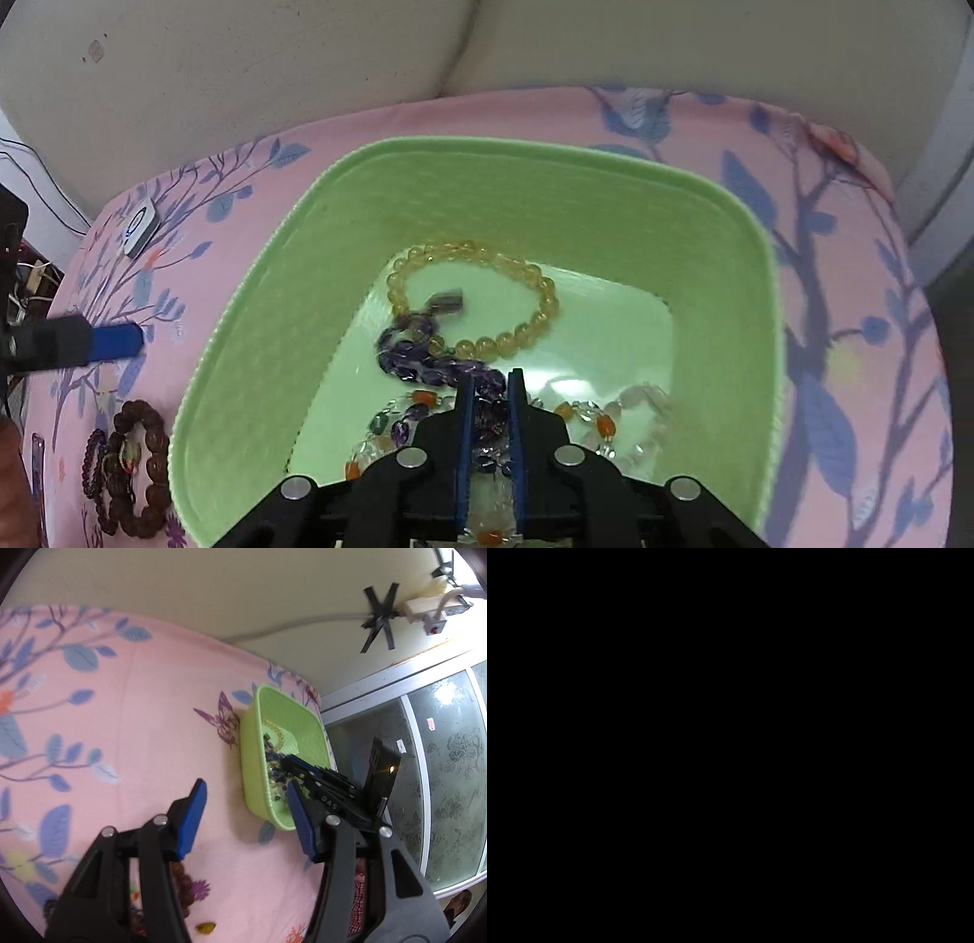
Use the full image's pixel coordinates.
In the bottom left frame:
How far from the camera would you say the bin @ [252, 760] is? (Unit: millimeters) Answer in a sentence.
Relative to the camera, the bin @ [252, 760] sits at a depth of 199 mm.
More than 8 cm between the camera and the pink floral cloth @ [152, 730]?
yes
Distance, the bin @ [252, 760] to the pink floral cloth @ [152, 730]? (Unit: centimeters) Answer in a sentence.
The vector from the bin @ [252, 760] to the pink floral cloth @ [152, 730] has a length of 11 cm.
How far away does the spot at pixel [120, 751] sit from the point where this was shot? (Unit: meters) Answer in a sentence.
In camera coordinates, the spot at pixel [120, 751] has a depth of 0.14 m.
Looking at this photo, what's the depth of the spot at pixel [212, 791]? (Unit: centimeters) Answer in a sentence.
The spot at pixel [212, 791] is at a depth of 19 cm.
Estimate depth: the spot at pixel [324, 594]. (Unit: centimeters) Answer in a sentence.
The range from the camera to the spot at pixel [324, 594] is 18 cm.
